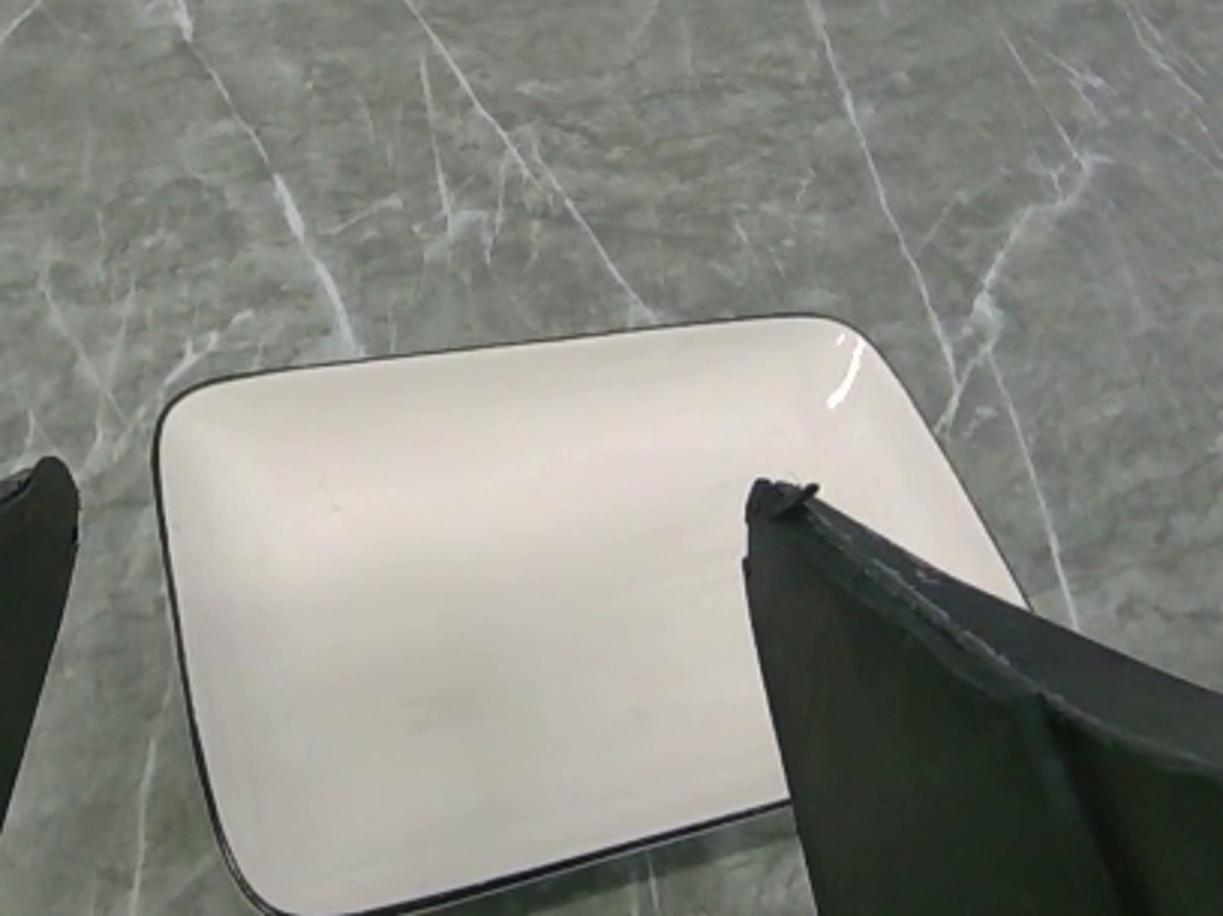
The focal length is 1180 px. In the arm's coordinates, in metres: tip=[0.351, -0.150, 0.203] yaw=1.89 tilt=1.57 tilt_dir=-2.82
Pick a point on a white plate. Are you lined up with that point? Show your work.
White plate: at (461, 581)
Where the gripper would land if it went straight down: (278, 865)
Gap right in the image ≈ 0.046 m
Gap up in the image ≈ 0.087 m
Image right, in the arm's axes = (cos(yaw), sin(yaw)) = (cos(1.89), sin(1.89)) = (-0.314, 0.949)
Image up, in the arm's axes = (-sin(yaw), cos(yaw)) = (-0.949, -0.314)
Move = gap right × image right + gap up × image up = 0.046 × (-0.314, 0.949) + 0.087 × (-0.949, -0.314) = (-0.097, 0.016) m
Goal = tip + move = (0.351, -0.150) + (-0.097, 0.016) = (0.254, -0.134) m
Distance to move = √((-0.097)² + 0.016²) = 0.098 m
Lined up (within 0.02 m)? 0.098 ≥ 0.02, so no
